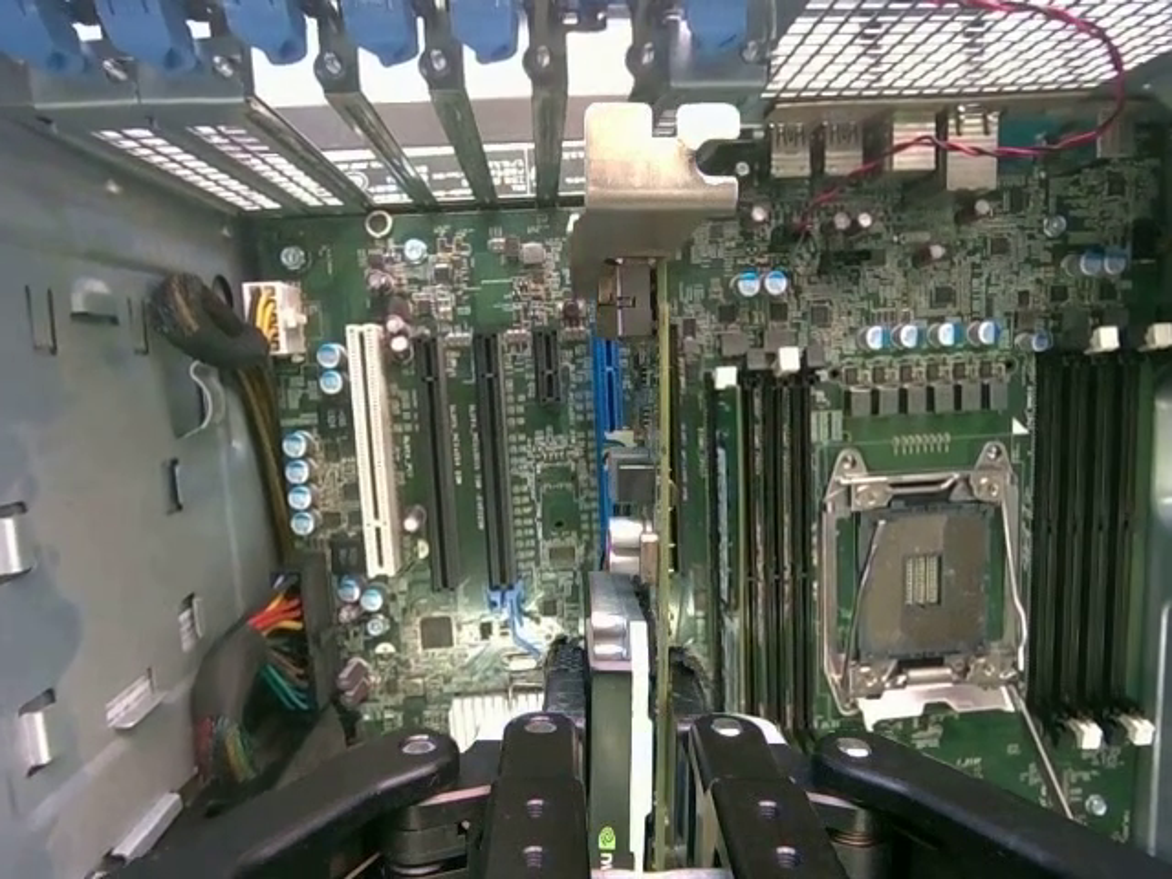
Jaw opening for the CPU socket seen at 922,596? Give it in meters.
0.076m
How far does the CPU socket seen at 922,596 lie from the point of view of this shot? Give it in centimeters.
27.2cm
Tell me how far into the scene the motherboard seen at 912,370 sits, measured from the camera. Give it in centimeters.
26.1cm
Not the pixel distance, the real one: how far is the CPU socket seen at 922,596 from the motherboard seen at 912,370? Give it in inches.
3.4in
